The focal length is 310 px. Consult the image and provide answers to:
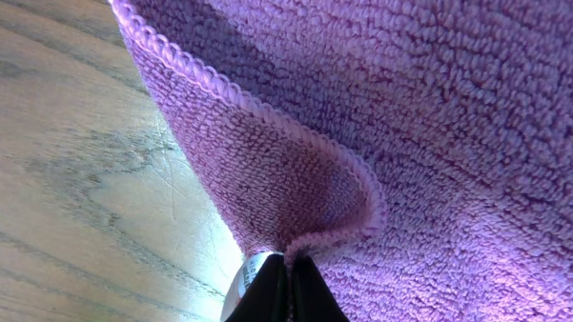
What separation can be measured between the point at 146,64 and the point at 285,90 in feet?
0.116

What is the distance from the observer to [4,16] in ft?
0.261

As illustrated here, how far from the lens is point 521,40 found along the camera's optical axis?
66 millimetres

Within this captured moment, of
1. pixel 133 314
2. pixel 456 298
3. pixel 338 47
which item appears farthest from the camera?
pixel 133 314

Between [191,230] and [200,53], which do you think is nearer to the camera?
[200,53]

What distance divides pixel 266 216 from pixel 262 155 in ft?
0.064

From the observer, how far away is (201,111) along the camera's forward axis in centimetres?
7.9

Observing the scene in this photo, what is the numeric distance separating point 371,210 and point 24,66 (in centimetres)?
10.4

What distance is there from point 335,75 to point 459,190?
4.5 centimetres

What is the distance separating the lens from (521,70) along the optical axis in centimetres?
6.9

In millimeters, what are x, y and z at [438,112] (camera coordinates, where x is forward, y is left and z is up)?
(74, -37, 12)

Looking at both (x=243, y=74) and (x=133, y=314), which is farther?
(x=133, y=314)

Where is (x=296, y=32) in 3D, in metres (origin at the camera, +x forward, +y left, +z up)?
(0.073, -0.002, 0.030)

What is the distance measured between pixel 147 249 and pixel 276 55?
0.081 metres

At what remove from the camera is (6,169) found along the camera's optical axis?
99mm

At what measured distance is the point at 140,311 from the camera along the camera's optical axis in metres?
0.123

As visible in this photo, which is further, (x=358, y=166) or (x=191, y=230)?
(x=191, y=230)

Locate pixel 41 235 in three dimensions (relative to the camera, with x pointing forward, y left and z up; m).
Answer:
(0.110, 0.088, -0.027)

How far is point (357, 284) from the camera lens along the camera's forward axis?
0.100 m

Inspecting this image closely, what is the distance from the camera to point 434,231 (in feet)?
0.289

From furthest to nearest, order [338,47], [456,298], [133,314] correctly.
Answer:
[133,314] → [456,298] → [338,47]

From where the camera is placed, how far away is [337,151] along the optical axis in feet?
0.261

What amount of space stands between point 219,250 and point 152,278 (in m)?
0.031
